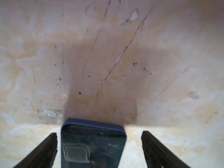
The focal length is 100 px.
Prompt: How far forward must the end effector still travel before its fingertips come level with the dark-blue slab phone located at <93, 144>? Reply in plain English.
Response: Counting only the direction the gripper points, the dark-blue slab phone located at <93, 144> is ahead of the jaw tips by 0.3 inches.

